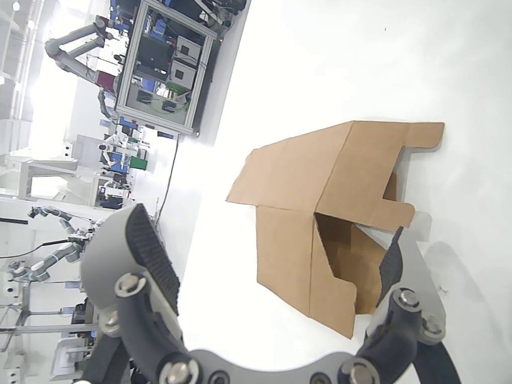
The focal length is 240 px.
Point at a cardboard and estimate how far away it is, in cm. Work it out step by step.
Pixel: (312, 185)
Opposite edges: (282, 298), (356, 120)
Span in the image = √((356 - 282)² + (298 - 120)²) = 193 px
Actual span ≈ 15.5 cm
Distance = focal length × actual span / span in the image = 240 × 15.5 / 193 = 19.3 cm
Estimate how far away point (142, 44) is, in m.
2.98
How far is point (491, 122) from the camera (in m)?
0.13
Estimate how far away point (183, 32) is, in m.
2.75
